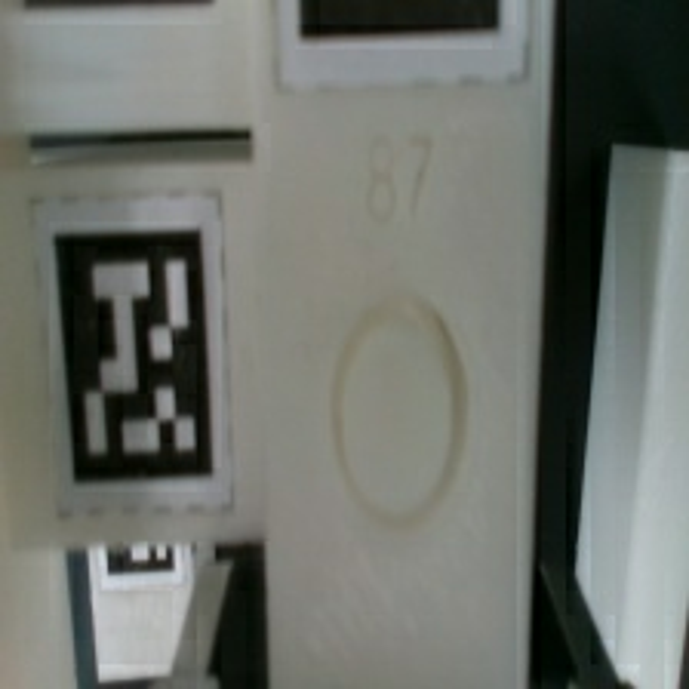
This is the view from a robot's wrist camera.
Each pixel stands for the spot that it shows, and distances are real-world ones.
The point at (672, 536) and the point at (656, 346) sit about 35 mm from each other.
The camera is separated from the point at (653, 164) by 139 mm.
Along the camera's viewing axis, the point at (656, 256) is 138 mm out.
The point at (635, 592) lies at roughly 150 mm from the camera.
